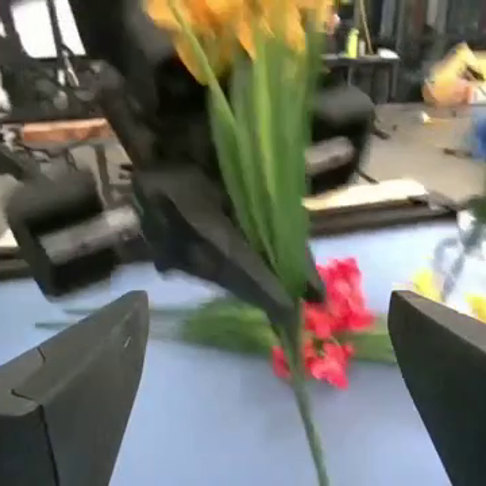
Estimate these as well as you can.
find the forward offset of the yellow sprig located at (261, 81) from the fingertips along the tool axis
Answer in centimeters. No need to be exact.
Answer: About 6 cm
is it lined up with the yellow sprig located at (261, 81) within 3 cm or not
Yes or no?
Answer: No
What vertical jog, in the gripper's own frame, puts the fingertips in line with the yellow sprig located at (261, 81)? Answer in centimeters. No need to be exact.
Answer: Up by 5 cm
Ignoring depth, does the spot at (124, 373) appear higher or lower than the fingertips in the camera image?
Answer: Lower
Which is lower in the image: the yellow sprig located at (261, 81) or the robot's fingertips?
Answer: The robot's fingertips
